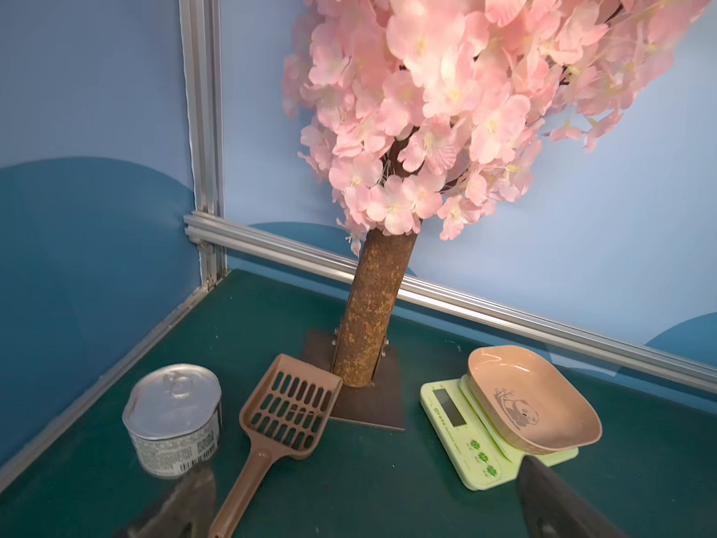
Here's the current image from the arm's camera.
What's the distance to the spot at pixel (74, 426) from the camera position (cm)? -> 28.2 centimeters.
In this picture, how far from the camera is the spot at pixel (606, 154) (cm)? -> 39.2 centimeters.
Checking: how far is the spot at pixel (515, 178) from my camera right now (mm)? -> 245 millimeters.
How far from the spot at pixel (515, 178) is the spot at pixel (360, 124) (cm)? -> 13.4 centimeters.
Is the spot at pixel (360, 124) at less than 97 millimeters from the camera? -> No.
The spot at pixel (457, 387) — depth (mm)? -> 384 millimeters.
